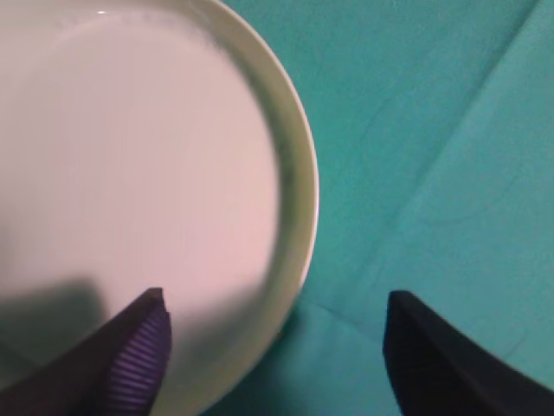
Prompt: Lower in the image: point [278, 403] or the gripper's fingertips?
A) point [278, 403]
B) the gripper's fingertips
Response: A)

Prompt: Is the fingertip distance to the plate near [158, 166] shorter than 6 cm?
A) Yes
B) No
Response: B)

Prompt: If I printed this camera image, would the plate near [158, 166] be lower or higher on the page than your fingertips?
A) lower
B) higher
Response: B)

